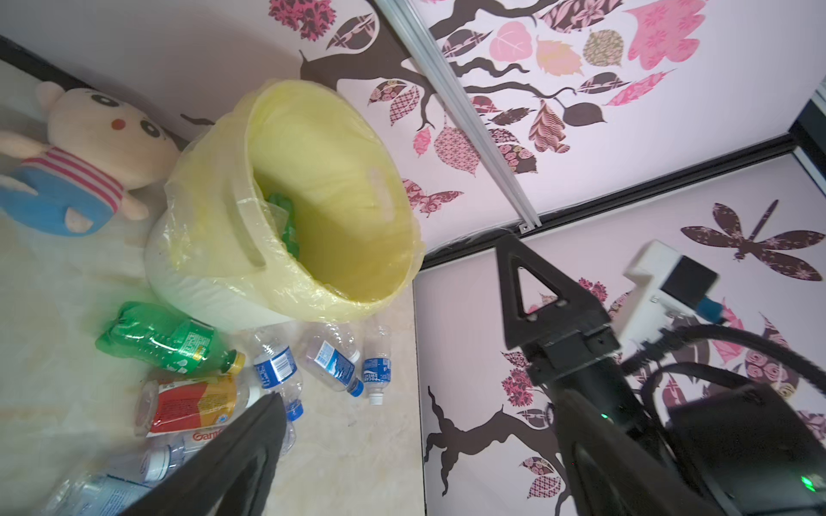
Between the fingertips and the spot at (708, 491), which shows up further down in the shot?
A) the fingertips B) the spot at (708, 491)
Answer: B) the spot at (708, 491)
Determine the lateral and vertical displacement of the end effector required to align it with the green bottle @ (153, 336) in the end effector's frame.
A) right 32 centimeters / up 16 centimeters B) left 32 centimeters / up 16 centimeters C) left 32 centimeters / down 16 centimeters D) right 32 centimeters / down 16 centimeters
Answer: C) left 32 centimeters / down 16 centimeters
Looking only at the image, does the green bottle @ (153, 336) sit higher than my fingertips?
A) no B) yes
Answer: B) yes
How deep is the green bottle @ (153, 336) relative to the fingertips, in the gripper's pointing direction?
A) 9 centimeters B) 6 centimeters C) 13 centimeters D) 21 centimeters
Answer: D) 21 centimeters
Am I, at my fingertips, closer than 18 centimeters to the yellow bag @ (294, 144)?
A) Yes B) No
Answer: B) No
